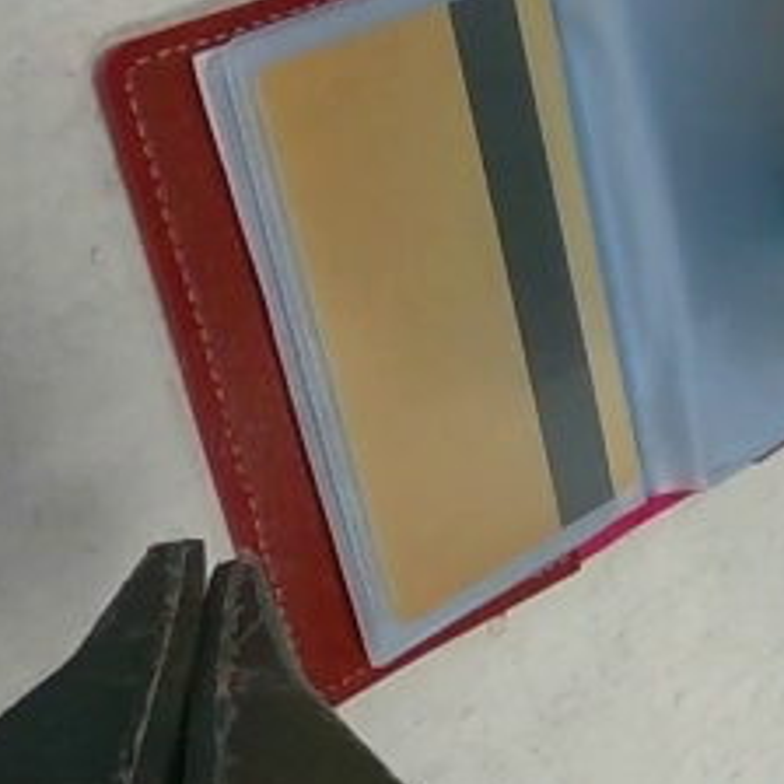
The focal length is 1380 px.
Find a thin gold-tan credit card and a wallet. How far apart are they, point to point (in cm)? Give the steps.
Thin gold-tan credit card: pixel (418, 131), depth ≈ 19.8 cm
Wallet: pixel (505, 288), depth ≈ 21.0 cm
Offset across the image ≈ 2.6 cm
Depth offset = 21.0 - 19.8 = 1.2 cm
Distance = sqrt(offset across the image^2 + depth offset^2) = sqrt(2.6^2 + 1.2^2) = 2.9 cm
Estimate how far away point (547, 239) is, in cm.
21.3
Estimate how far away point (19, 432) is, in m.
0.184
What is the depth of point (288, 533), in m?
0.202
